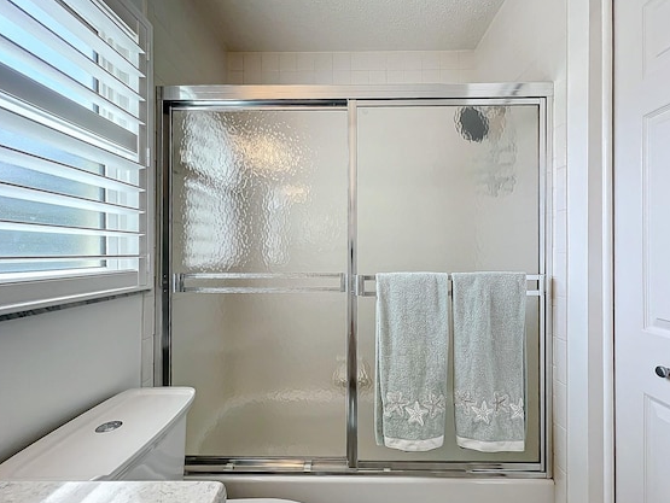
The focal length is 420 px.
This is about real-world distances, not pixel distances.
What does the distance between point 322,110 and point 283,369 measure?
94 centimetres

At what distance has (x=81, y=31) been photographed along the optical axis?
1.07m

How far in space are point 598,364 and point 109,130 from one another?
1.53m

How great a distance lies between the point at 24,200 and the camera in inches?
37.2

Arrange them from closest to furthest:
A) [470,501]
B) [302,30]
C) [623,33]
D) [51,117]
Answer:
1. [51,117]
2. [623,33]
3. [470,501]
4. [302,30]

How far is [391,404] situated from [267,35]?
2009 millimetres

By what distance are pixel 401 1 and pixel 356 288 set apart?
1.38 metres

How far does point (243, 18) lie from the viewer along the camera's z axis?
2138 millimetres

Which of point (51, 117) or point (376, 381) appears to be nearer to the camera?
point (51, 117)

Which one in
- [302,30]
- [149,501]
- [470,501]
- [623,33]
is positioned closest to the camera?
[149,501]

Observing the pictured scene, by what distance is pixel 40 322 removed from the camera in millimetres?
947

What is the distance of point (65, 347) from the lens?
1.02 m

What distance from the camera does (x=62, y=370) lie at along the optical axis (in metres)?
1.01

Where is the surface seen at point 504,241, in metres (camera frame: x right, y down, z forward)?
(0.59, -0.03, 1.45)

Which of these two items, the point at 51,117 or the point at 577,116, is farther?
the point at 577,116

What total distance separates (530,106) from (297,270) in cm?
99

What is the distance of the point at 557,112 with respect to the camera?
1.37m

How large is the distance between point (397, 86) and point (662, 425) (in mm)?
1239

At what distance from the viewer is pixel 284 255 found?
1.50 m

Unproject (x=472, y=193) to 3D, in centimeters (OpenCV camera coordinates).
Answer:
(49, -20, 146)

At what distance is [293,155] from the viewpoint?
4.93ft

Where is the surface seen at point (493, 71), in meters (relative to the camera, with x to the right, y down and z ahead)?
(0.79, -0.90, 2.10)

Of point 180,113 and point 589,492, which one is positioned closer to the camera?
point 589,492
